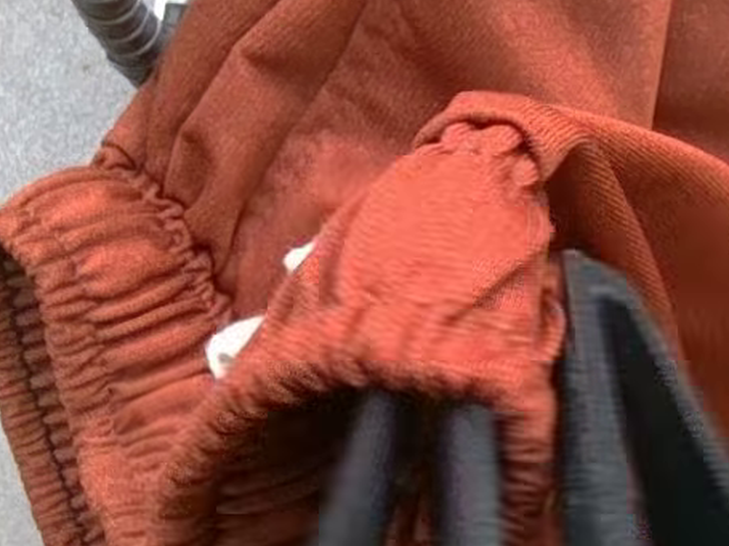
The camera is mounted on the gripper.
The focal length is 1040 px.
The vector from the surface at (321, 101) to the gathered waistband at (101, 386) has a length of 7.3 cm.
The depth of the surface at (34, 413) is 22.6 cm.
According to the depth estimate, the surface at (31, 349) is 22.7 cm from the camera.
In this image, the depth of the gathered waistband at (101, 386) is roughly 21.1 cm.
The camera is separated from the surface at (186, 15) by 22.6 cm.
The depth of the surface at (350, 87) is 21.4 cm.
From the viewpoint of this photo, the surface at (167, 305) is 21.6 cm away.
